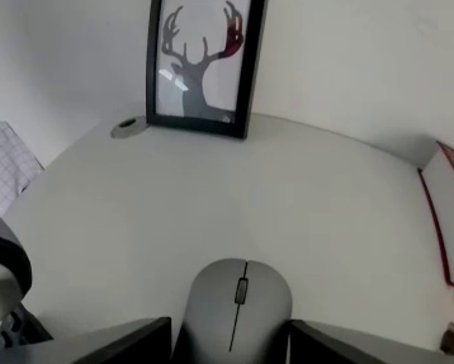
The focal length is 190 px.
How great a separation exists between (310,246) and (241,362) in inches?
3.78

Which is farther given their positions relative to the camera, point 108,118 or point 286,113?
point 108,118

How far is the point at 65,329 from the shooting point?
8.5cm

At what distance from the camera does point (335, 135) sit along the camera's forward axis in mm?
247

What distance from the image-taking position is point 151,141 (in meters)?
0.249

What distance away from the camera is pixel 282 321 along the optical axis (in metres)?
0.073

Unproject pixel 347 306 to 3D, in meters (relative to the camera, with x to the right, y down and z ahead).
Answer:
(0.082, 0.078, 0.096)

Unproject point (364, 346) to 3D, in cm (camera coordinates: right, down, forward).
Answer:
(4.7, 5.1, 3.9)

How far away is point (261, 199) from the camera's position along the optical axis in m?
0.165

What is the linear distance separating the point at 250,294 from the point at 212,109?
8.41 inches

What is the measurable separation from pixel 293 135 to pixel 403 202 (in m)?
0.151

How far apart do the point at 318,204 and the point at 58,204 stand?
0.273 m

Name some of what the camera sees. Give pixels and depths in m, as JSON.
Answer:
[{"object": "white table", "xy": [203, 194], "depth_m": 0.172}]

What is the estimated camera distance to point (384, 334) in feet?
0.255

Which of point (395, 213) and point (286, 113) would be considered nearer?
point (395, 213)

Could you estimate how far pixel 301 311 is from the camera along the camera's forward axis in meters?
0.096

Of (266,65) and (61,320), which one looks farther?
(266,65)

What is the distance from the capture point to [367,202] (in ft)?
0.529
